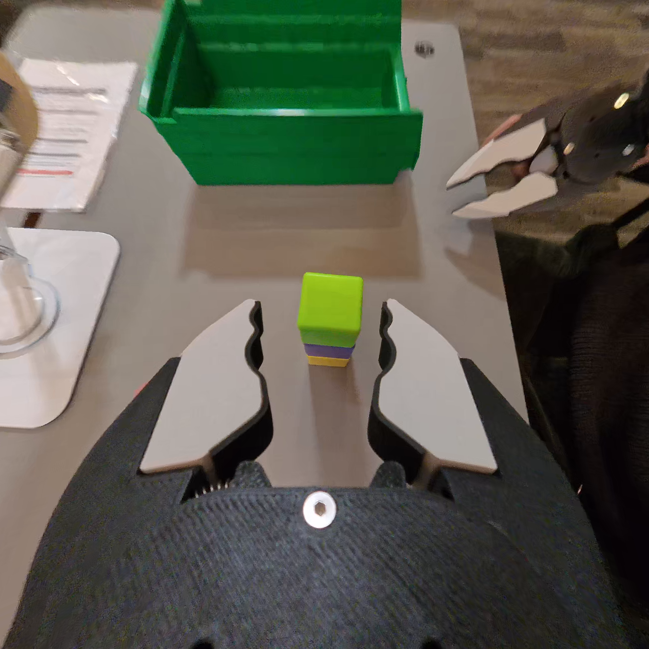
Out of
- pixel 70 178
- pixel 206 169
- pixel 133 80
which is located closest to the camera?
pixel 206 169

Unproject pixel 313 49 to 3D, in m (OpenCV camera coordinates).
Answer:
(-0.016, -0.382, 0.379)

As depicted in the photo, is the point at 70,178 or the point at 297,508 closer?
the point at 297,508

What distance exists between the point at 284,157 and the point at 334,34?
0.678ft

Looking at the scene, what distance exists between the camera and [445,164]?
38.4 centimetres

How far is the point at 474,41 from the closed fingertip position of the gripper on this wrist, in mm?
2383

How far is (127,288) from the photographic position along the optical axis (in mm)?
319

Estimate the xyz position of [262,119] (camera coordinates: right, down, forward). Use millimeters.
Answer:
(-63, -208, 276)

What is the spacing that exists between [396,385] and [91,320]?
358 mm

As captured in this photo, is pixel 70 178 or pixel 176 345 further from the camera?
pixel 70 178

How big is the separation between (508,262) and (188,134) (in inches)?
17.30

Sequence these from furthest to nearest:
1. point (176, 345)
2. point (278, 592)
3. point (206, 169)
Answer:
point (206, 169) → point (176, 345) → point (278, 592)

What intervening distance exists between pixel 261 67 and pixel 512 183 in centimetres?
131.2

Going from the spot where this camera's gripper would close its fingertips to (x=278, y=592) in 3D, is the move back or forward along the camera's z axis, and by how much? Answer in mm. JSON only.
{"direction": "back", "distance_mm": 103}

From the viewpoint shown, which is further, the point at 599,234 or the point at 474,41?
the point at 474,41

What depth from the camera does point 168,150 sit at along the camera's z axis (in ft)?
1.26

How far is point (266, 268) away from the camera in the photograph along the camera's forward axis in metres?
0.33

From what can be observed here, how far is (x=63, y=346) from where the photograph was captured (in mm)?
292

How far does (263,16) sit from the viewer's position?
349 mm

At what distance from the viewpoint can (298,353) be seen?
298mm

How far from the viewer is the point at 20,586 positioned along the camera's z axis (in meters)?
0.23

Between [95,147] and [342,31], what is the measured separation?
1.228 ft

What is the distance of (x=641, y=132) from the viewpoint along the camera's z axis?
0.758ft

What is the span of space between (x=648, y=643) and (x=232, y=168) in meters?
0.62

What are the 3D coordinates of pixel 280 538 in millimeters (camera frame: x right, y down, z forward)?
(-8, 36, 46)

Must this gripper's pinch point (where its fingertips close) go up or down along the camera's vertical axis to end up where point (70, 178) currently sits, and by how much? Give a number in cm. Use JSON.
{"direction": "up", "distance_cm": 18.6}

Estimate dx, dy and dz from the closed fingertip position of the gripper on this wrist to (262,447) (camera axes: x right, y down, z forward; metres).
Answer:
(-0.016, 0.044, -0.068)
